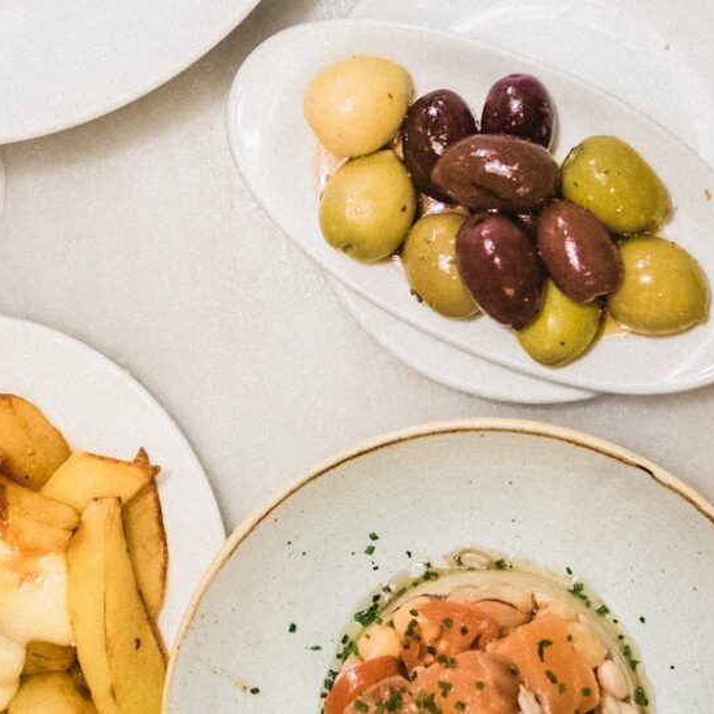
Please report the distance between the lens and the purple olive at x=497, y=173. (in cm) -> 39.3 centimetres.
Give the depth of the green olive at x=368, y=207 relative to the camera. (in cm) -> 40.5 centimetres.
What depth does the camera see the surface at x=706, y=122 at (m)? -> 0.412 metres.
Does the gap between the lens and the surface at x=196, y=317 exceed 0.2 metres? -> Yes.
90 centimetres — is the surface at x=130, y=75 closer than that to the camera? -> Yes.
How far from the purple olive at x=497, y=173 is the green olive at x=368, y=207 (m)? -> 0.032 metres.
